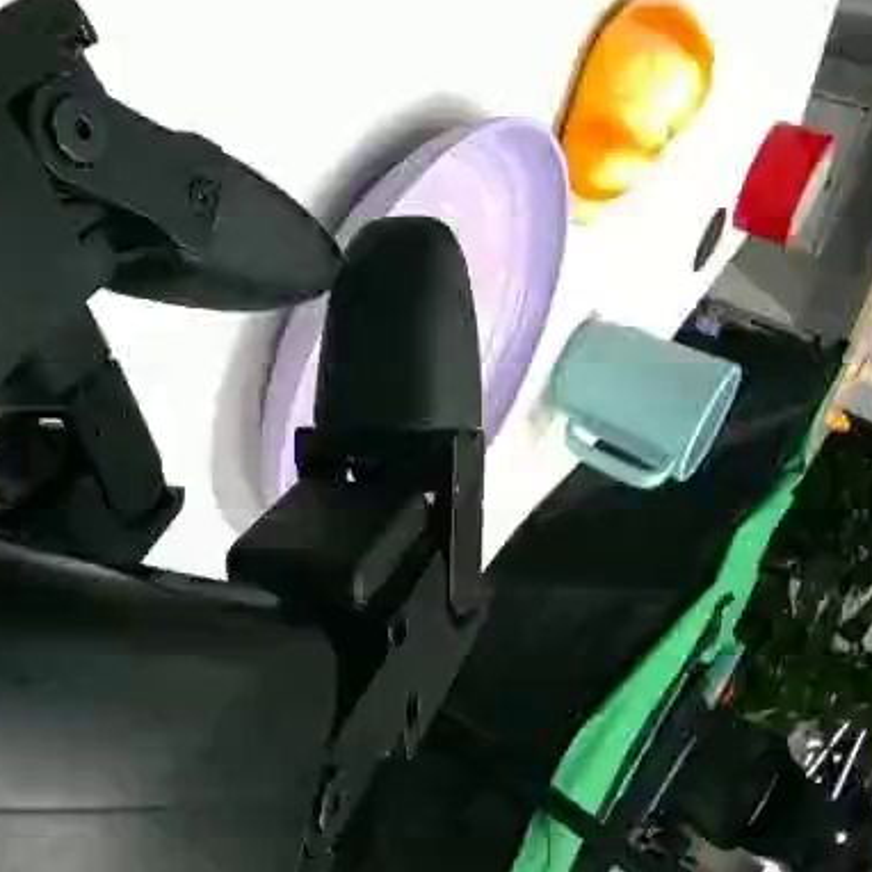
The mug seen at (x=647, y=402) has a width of 11 centimeters.
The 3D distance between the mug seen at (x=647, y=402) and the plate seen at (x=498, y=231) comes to 19 centimeters.
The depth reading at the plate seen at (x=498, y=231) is 39 centimeters.
